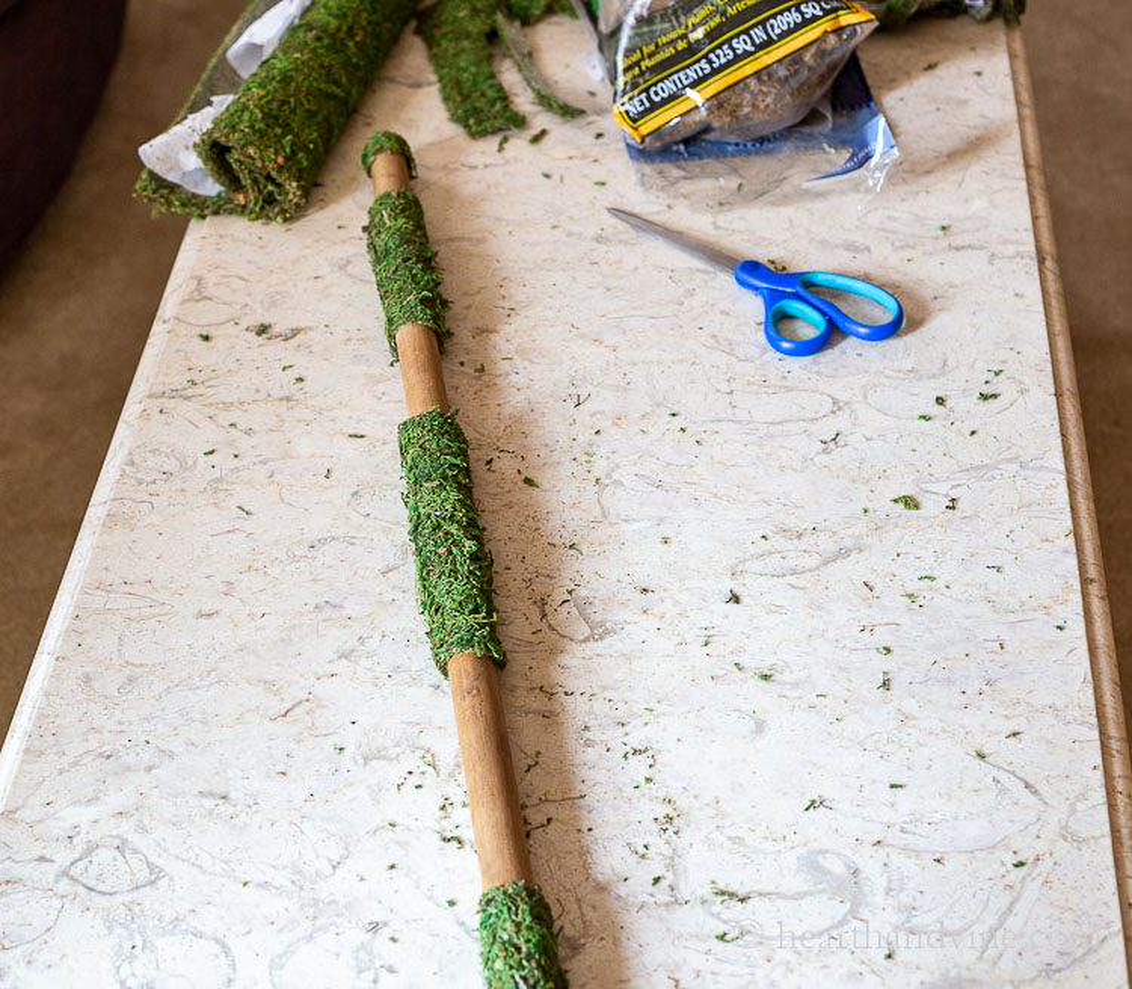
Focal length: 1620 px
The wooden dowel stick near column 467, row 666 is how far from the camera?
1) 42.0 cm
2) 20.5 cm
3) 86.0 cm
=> 3
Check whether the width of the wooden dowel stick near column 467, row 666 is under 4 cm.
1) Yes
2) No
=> 1
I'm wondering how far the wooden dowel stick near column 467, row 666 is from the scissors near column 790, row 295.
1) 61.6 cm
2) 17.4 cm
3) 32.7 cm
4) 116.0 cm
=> 3
